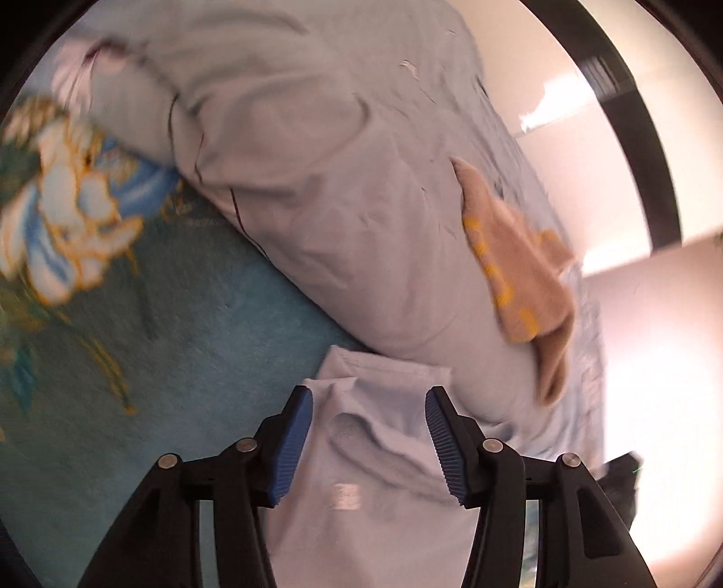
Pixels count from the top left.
[request] Depth of pixel <412, 138> minus depth of pixel <145, 196> (cm)? Just the number.
[reply] 15.6
[request] which one closer to camera, pixel <378, 142> or pixel <544, 422>?
[reply] pixel <378, 142>
[request] Can you tell how far pixel <290, 84> is from the camera (cm)? Just the number.
[reply] 13.0
[request] How far away does pixel <455, 376> sit from the point where this was shot (cm)? Just the number.
[reply] 23.7
[request] If I'm looking through this camera, how far away is pixel <340, 133> (cm)? Just the number.
[reply] 15.4
[request] Roughly how far is pixel <412, 138> from pixel <145, 196> in the actual scene (cm)? Just the number.
[reply] 29.9
[request] how far is pixel <455, 376> from pixel <290, 84> in real life
Give it in cm. Just the number.
[reply] 26.6
